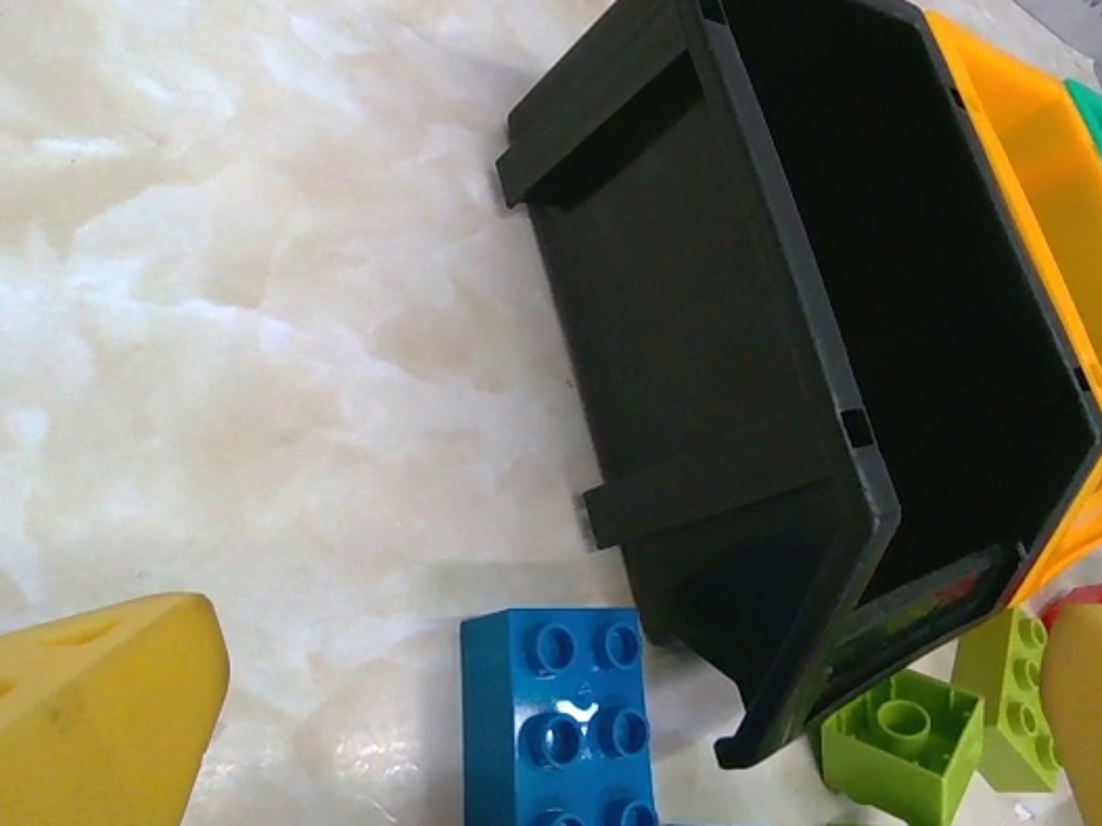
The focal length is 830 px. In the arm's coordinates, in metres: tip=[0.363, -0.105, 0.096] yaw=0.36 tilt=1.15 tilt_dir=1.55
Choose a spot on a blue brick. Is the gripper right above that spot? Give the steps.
Blue brick: at (553, 678)
Going straight down, the gripper lands at: (341, 712)
Gap right in the image ≈ 0.032 m
Gap up in the image ≈ 0.007 m
Image right, in the arm's axes = (cos(yaw), sin(yaw)) = (cos(0.36), sin(0.36)) = (0.936, 0.352)
Image up, in the arm's axes = (-sin(yaw), cos(yaw)) = (-0.352, 0.936)
Move = gap right · image right + gap up · image up = 0.032 · (0.936, 0.352) + 0.007 · (-0.352, 0.936) = (0.027, 0.018) m
Goal = tip + move = (0.363, -0.105) + (0.027, 0.018) = (0.390, -0.087) m
Distance to move = √(0.027² + 0.018²) = 0.032 m
Lined up (within 0.02 m)? 0.032 ≥ 0.02, so no
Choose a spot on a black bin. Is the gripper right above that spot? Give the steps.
Black bin: at (845, 423)
Going straight down, the gripper lands at: (341, 712)
Gap right in the image ≈ 0.047 m
Gap up in the image ≈ 0.043 m
Image right, in the arm's axes = (cos(yaw), sin(yaw)) = (cos(0.36), sin(0.36)) = (0.936, 0.352)
Image up, in the arm's axes = (-sin(yaw), cos(yaw)) = (-0.352, 0.936)
Move = gap right · image right + gap up · image up = 0.047 · (0.936, 0.352) + 0.043 · (-0.352, 0.936) = (0.029, 0.057) m
Goal = tip + move = (0.363, -0.105) + (0.029, 0.057) = (0.392, -0.048) m
Distance to move = √(0.029² + 0.057²) = 0.064 m
Lined up (within 0.02 m)? 0.064 ≥ 0.02, so no
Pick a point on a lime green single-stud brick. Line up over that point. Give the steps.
Lime green single-stud brick: at (902, 747)
Going straight down, the gripper lands at: (341, 712)
Gap right in the image ≈ 0.133 m
Gap up in the image ≈ 0.001 m
Image right, in the arm's axes = (cos(yaw), sin(yaw)) = (cos(0.36), sin(0.36)) = (0.936, 0.352)
Image up, in the arm's axes = (-sin(yaw), cos(yaw)) = (-0.352, 0.936)
Move = gap right · image right + gap up · image up = 0.133 · (0.936, 0.352) + 0.001 · (-0.352, 0.936) = (0.124, 0.048) m
Goal = tip + move = (0.363, -0.105) + (0.124, 0.048) = (0.487, -0.057) m
Distance to move = √(0.124² + 0.048²) = 0.133 m
Lined up before moving (within 0.02 m)? 0.133 ≥ 0.02, so no
